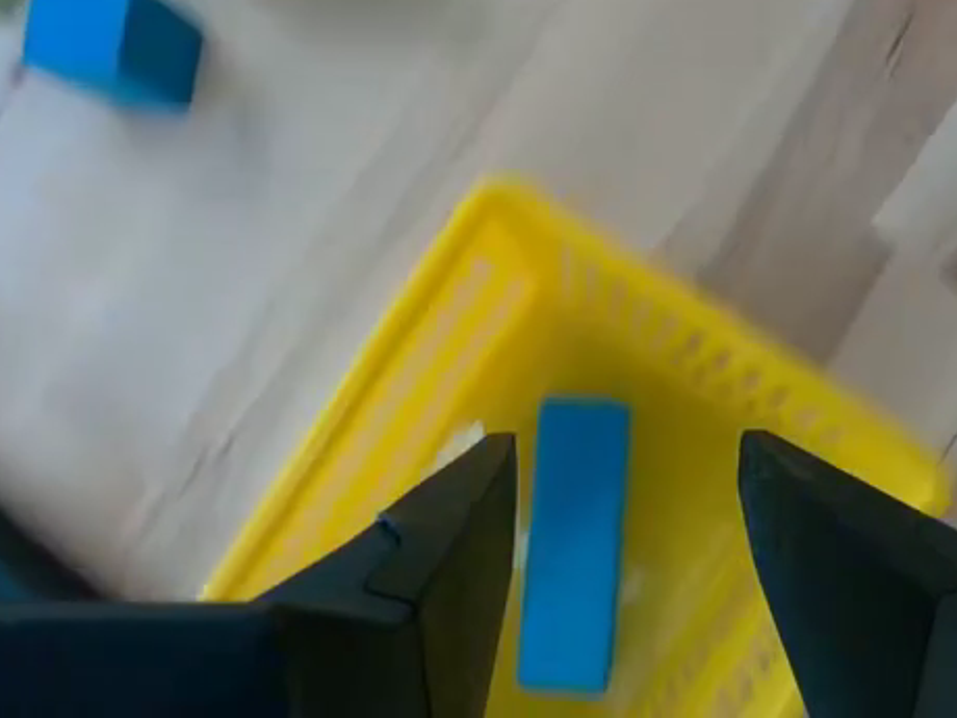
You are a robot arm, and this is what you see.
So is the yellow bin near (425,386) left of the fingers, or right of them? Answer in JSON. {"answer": "left"}
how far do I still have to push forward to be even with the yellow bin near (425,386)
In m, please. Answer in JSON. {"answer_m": 0.063}
